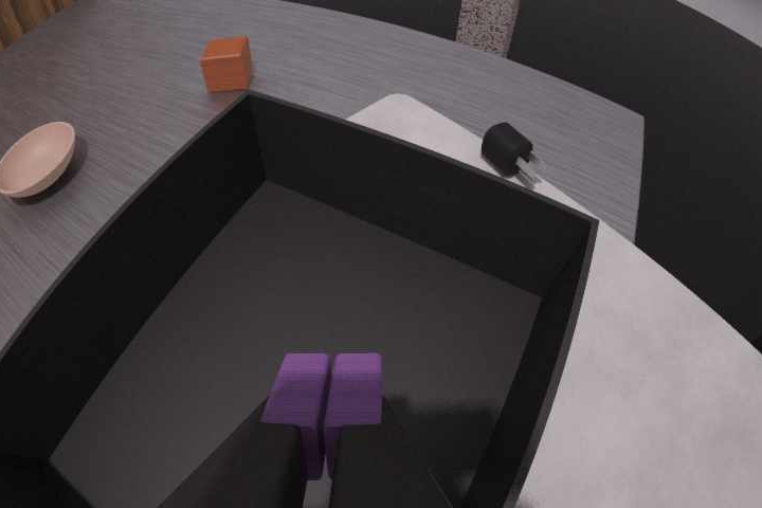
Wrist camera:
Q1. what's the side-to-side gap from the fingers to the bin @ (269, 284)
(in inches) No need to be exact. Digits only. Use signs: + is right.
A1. -2

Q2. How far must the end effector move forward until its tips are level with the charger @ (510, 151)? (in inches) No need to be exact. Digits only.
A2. 8

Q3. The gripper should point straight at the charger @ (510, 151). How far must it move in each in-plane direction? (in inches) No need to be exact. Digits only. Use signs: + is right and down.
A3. [+4, -2]

